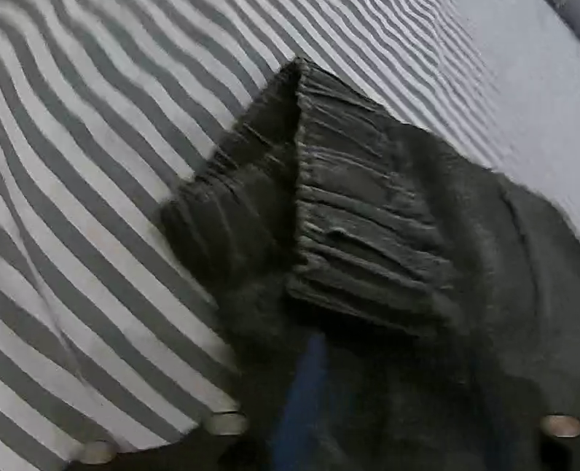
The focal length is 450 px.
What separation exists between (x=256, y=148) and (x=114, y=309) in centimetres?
9.9

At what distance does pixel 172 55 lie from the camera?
0.684ft

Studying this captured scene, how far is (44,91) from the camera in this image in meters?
0.17

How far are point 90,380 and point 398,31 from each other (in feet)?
1.06

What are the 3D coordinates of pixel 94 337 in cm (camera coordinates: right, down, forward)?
(-7.2, 3.6, 14.9)

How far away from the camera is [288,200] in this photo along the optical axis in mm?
201

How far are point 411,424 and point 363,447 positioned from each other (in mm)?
27

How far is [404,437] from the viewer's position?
0.612ft

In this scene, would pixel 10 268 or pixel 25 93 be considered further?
pixel 25 93

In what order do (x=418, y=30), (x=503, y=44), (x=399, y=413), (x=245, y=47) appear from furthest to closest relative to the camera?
(x=503, y=44), (x=418, y=30), (x=245, y=47), (x=399, y=413)

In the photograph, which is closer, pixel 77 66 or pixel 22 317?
pixel 22 317

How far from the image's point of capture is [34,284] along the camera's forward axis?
0.14 metres

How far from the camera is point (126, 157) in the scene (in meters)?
0.18

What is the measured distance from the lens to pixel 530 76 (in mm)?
468

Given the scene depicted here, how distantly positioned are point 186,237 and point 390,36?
0.24m

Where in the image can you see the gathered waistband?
(359, 238)

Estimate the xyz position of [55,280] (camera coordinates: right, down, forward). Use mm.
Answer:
(-87, 16, 148)

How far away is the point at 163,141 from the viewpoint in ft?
0.63
